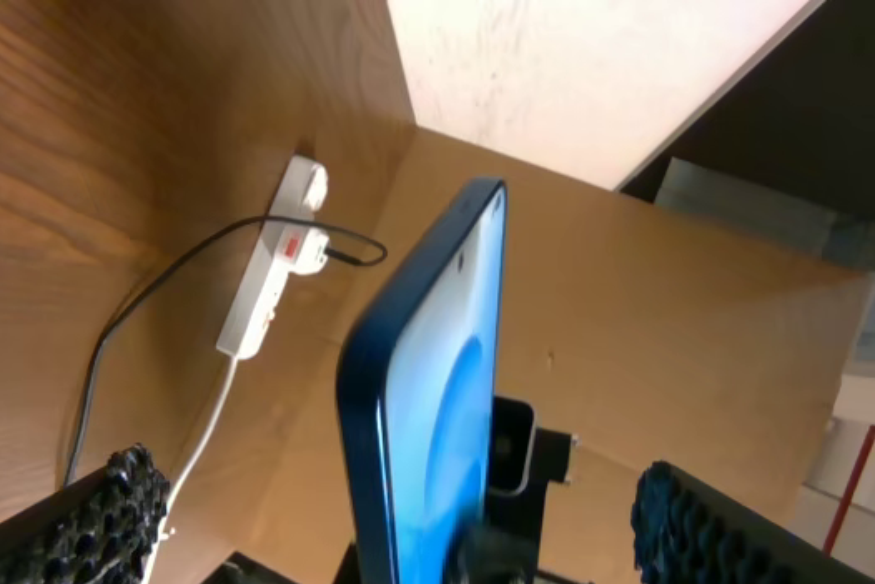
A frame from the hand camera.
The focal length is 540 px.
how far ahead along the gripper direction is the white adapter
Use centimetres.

41 centimeters.

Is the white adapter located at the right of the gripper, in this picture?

Nope.

